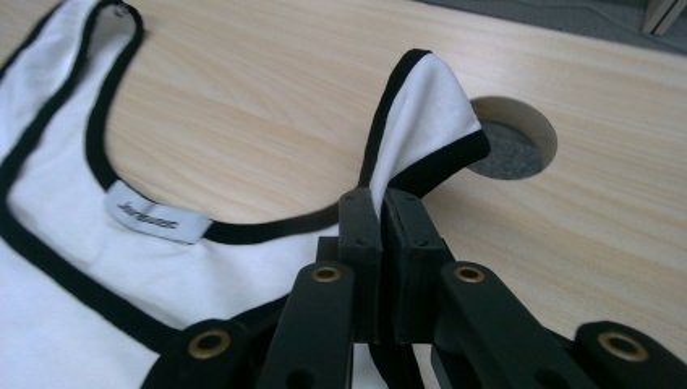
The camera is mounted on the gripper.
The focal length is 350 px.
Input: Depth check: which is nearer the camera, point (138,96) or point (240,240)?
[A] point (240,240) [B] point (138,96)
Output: [A]
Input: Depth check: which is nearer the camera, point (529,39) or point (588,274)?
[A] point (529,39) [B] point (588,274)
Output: [B]
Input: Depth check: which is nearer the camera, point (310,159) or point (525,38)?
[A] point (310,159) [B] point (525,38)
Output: [A]
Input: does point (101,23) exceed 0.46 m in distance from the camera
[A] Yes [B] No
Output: [B]
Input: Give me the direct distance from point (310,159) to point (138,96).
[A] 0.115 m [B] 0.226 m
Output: [A]
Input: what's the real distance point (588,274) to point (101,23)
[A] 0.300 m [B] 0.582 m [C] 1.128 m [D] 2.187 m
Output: [A]
